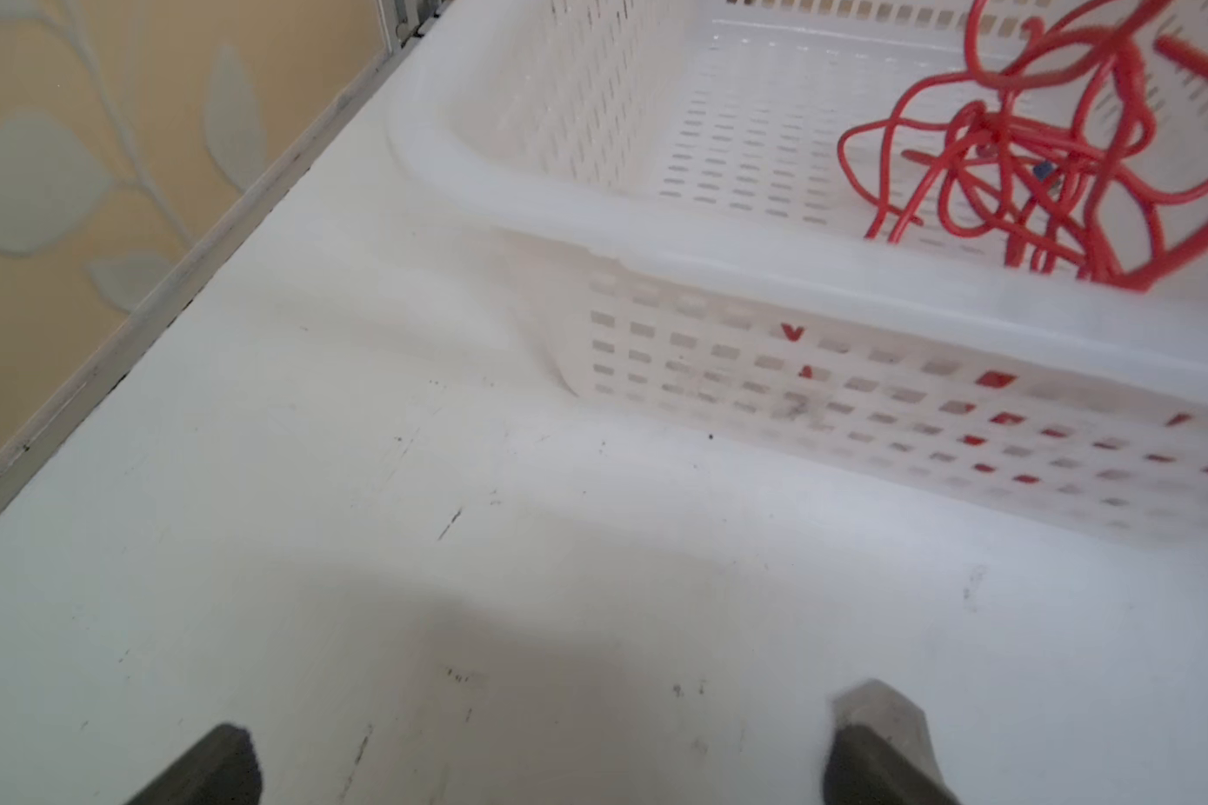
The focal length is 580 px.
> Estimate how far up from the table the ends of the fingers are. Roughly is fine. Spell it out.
Sixty-seven millimetres.
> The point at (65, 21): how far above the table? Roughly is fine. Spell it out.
Sixty-eight millimetres.
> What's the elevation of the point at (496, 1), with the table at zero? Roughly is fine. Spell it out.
One hundred five millimetres.
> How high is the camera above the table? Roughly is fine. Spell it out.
One hundred seventy-four millimetres.
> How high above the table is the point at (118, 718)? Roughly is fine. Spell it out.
Zero millimetres.
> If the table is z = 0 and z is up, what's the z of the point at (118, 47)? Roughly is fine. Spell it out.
Fifty-one millimetres.
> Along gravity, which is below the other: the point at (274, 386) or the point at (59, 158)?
The point at (274, 386).
